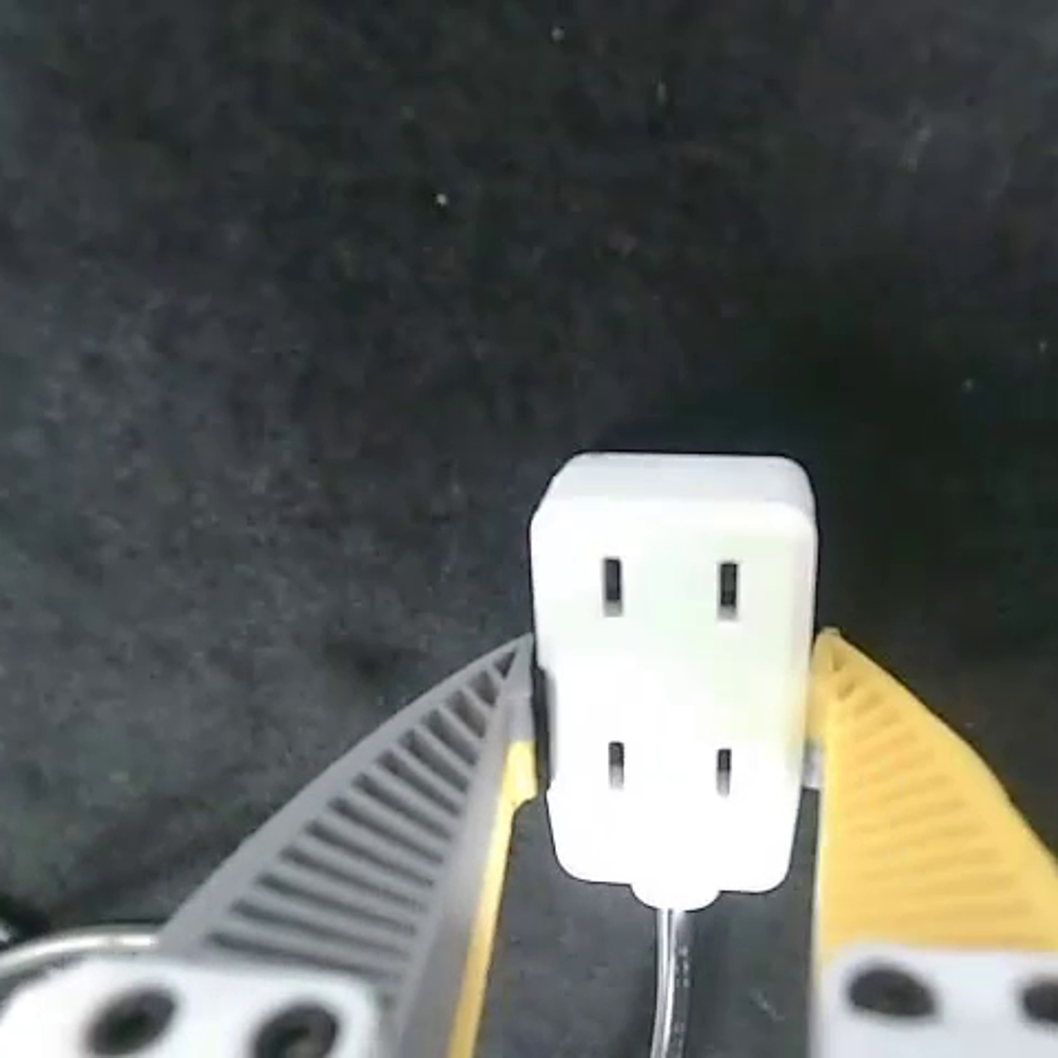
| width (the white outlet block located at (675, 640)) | 2.9 centimeters. |
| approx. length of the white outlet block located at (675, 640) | 5.5 centimeters. |
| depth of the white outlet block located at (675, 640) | 10.8 centimeters. |
